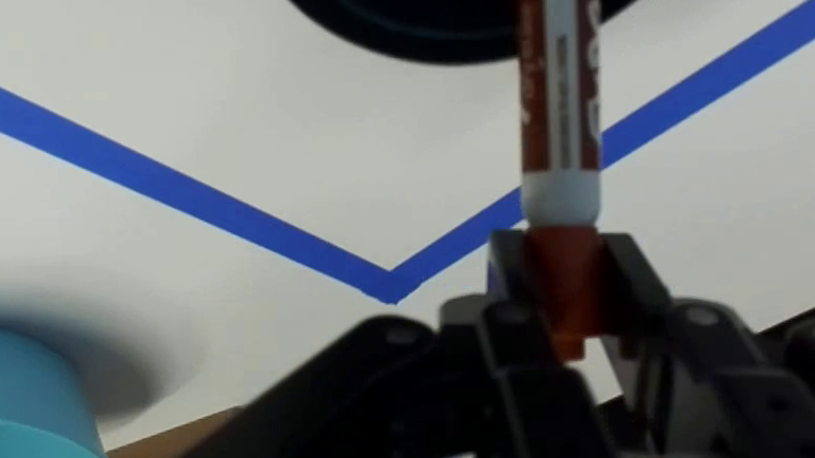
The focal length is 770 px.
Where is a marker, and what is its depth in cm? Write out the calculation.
Location: (555, 254)
Endpoints: (521, 86), (597, 85)
Apparent size = √((597 − 521)² + (86 − 85)²) = 76 px
Physical size ≈ 1.5 cm
Distance from the camera = focal length × physical size / apparent size = 770 × 1.5 / 76 = 15.2 cm
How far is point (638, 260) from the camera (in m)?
0.151
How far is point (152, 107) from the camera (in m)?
0.316
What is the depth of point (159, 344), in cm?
46.5
